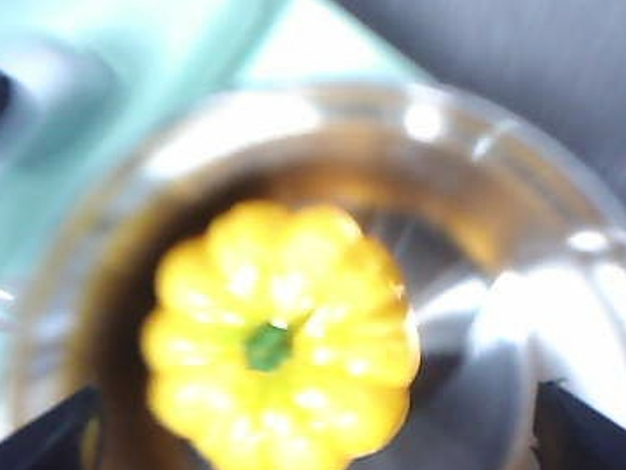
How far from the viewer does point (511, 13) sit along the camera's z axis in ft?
1.060

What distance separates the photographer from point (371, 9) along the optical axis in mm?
325

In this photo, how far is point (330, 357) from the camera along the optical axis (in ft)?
0.693

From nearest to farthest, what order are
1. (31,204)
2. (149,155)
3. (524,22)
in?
(149,155)
(31,204)
(524,22)

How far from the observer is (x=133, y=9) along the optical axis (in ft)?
0.763

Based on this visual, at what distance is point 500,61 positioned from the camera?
32.3cm

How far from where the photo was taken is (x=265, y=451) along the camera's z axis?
0.216 metres

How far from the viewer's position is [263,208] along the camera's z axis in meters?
0.219

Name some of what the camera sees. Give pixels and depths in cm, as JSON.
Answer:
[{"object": "pumpkin", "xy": [279, 362], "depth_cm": 21.1}]

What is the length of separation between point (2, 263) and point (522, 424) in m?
0.157

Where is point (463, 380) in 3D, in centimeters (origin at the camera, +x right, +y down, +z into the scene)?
(4.5, 4.3, 23.9)

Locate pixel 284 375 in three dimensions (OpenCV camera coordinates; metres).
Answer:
(-0.007, 0.037, 0.212)

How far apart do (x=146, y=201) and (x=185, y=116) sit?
0.024 meters

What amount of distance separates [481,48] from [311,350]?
0.169 m

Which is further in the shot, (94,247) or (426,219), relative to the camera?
(426,219)

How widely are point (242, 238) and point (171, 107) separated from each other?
0.168ft

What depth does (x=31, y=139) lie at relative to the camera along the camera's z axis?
200 millimetres

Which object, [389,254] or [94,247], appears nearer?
[94,247]
